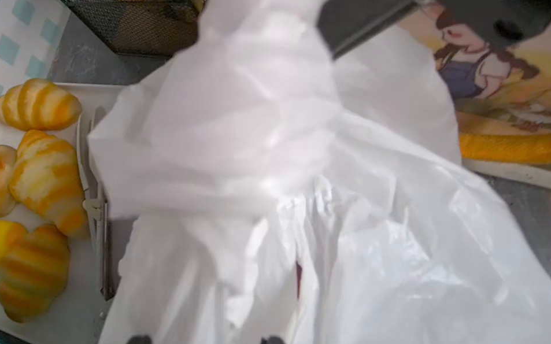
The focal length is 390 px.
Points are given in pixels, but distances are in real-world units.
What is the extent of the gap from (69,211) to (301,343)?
12.88 inches

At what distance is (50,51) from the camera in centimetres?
52.1

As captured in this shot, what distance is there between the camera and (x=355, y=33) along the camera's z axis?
0.244 feet

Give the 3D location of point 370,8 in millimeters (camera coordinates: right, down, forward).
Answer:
(16, -28, 72)

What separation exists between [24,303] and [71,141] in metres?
0.170

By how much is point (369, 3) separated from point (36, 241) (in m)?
0.402

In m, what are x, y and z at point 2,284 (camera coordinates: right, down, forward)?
(-0.268, 0.104, 0.346)

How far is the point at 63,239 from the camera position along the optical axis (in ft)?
1.255

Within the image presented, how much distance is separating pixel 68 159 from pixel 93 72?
128 mm

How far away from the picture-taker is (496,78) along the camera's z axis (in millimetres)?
255

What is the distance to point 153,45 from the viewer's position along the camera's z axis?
1.414 feet

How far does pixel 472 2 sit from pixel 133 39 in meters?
0.394

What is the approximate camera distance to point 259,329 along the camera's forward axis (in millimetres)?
121

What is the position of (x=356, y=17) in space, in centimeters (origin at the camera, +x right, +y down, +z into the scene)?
(1.4, -2.7, 7.3)

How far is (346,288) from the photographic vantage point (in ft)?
0.471

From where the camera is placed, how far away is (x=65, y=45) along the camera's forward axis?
48.5cm

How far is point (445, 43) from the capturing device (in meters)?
0.244
